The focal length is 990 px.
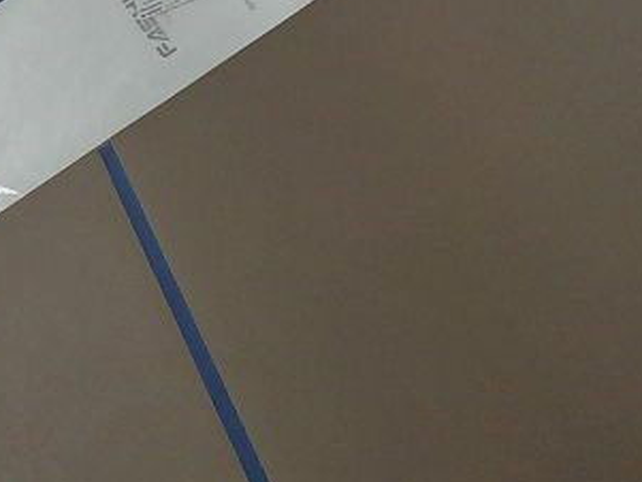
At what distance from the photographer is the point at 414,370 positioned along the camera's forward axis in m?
0.526

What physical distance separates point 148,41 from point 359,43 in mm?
252

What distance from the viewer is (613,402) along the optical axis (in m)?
0.486

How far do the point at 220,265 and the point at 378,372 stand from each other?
4.65 inches

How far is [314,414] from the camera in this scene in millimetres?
536

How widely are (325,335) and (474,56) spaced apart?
0.184 m

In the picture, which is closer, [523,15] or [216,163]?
[523,15]

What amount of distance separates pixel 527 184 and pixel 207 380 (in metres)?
0.209

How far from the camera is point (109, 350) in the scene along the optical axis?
592 mm

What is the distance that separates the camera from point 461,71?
572 mm

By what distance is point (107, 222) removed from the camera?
622 mm

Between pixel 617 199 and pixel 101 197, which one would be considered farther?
pixel 101 197

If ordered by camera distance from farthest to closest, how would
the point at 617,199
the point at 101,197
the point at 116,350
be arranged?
the point at 101,197
the point at 116,350
the point at 617,199

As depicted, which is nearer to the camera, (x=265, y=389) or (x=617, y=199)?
(x=617, y=199)

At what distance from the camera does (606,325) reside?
1.636 feet

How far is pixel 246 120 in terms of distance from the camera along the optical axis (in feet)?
2.004

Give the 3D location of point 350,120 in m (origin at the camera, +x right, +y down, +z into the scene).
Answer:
(0.018, -0.072, 0.587)

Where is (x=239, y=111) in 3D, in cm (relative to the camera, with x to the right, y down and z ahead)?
(-5.0, -8.0, 61.5)

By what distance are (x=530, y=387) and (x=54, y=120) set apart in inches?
18.43

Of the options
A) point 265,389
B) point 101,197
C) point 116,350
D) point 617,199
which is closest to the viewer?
point 617,199

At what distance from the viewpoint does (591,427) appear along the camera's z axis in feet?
1.594

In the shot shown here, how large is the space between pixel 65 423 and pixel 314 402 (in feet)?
0.505

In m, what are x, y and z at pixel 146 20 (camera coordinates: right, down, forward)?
(-0.141, -0.178, 0.798)
